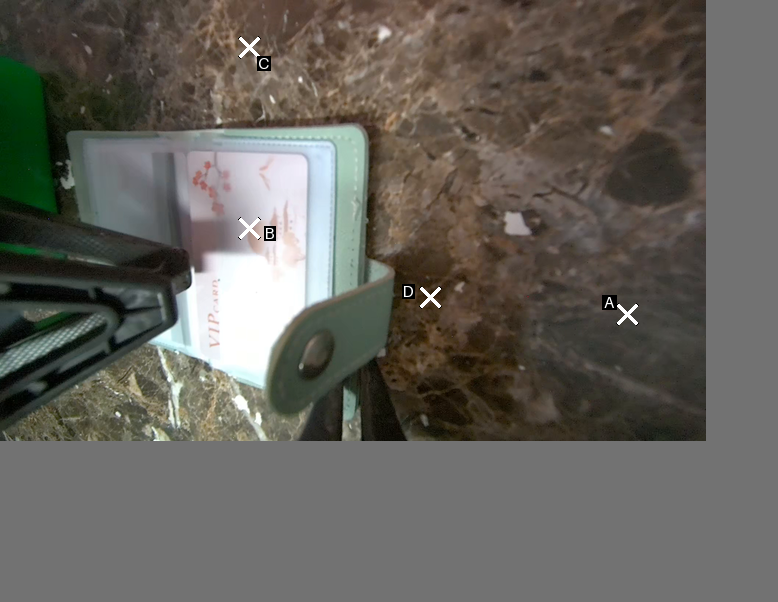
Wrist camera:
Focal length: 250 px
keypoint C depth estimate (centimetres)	9
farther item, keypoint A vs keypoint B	keypoint B
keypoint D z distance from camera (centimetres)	8
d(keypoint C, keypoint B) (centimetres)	7
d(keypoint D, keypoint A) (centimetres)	5
